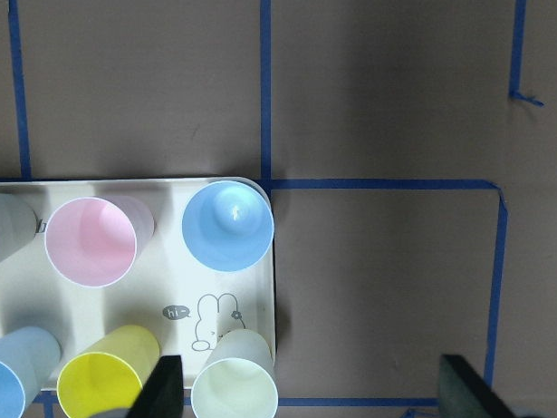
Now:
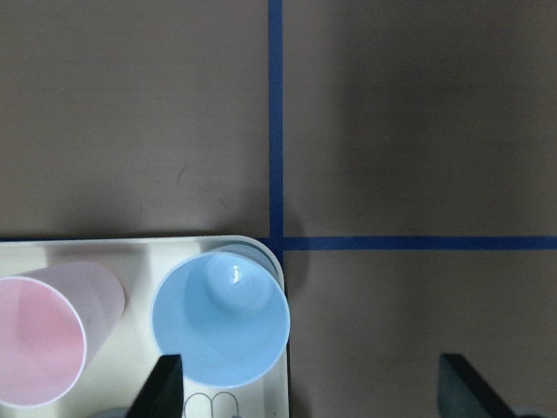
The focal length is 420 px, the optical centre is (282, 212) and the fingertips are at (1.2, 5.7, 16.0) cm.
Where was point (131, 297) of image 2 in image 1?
[158, 223]
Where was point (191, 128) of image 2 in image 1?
[202, 97]
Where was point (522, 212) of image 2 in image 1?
[446, 162]
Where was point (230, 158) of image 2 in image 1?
[231, 120]
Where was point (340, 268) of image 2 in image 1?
[312, 202]
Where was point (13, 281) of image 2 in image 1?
[80, 201]
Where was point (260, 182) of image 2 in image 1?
[254, 138]
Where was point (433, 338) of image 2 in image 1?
[379, 254]
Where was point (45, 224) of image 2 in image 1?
[93, 168]
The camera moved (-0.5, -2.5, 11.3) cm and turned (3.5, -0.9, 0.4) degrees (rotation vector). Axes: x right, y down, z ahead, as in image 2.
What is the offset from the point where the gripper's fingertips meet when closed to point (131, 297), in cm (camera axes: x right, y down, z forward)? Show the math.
Match in image 1: (158, 223)
Lens distortion: small
Corrected for the turn = (158, 223) rotated by (-3.5, 0.9, -0.4) degrees = (165, 249)
Shift in y = 249 - 297 = -48 px
Pixels from centre = 249 - 212 = 37 px
Depth = (focal length · move down - pixels from centre · move ahead) / shift = (420 · (-2.5) - 37 · 11.3) / (-48) = (-1050 - 418.1) / (-48) = -1468.1 / (-48) = 30.6 cm
Right of the camera = (x - centre x) · depth / focal length = (131 - 282) · 30.6 / 420 = -11.0 cm
Down from the camera = (y - centre y) · depth / focal length = (297 - 212) · 30.6 / 420 = 6.2 cm
From the fingertips = (right, down, depth) - fingertips = (-11.0, 6.2, 30.6) - (1.2, 5.7, 16.0) = (-12.2, 0.5, 14.6) cm
If I closed now, would that point be between the fingertips? no
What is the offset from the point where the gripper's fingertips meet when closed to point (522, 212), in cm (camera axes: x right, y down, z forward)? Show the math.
Match in image 1: (446, 162)
Lens distortion: small
Corrected for the turn = (446, 162) rotated by (-3.5, 0.9, -0.4) degrees = (452, 186)
Shift in x = 452 - 522 = -70 px
Pixels from centre = 452 - 282 = 170 px
Depth = (focal length · move right - pixels from centre · move ahead) / shift = (420 · (-0.5) - 170 · 11.3) / (-70) = (-210 - 1921) / (-70) = -2131 / (-70) = 30.4 cm
Right of the camera = (x - centre x) · depth / focal length = (522 - 282) · 30.4 / 420 = 17.4 cm
Down from the camera = (y - centre y) · depth / focal length = (212 - 212) · 30.4 / 420 = 0.0 cm
From the fingertips = (right, down, depth) - fingertips = (17.4, 0.0, 30.4) - (1.2, 5.7, 16.0) = (16.2, -5.7, 14.4) cm
If I closed now, would that point be between the fingertips? no
